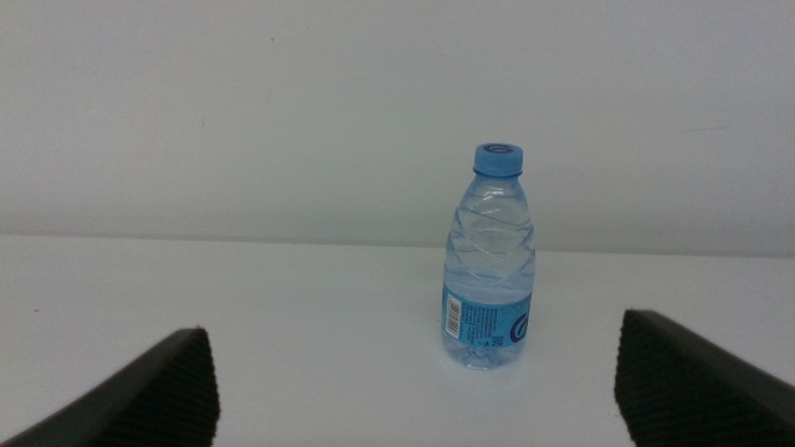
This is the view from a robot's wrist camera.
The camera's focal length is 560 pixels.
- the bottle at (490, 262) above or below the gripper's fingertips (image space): above
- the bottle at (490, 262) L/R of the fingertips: right
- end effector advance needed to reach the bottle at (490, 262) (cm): 23.9
